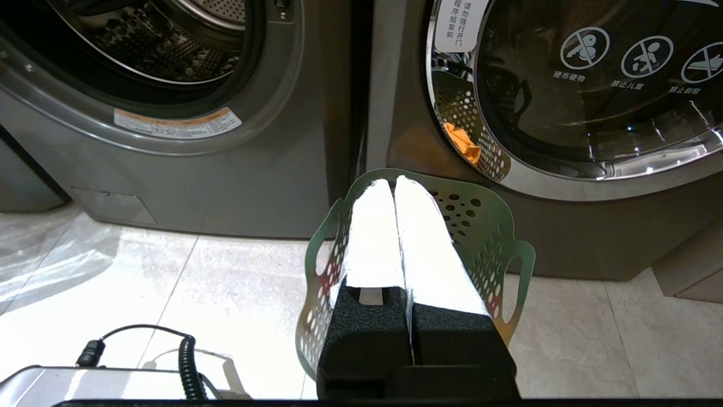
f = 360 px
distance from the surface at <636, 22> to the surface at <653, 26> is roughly 0.8 inches
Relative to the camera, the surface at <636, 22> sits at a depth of 16.7 inches.
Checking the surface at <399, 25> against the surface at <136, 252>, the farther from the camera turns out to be the surface at <136, 252>.
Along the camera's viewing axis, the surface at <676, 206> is 25.4 inches out.
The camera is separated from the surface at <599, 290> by 34.6 inches.
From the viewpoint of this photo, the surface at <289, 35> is 21.4 inches away.
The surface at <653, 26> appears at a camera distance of 16.7 inches.
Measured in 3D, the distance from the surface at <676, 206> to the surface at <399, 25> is 23.4 inches.
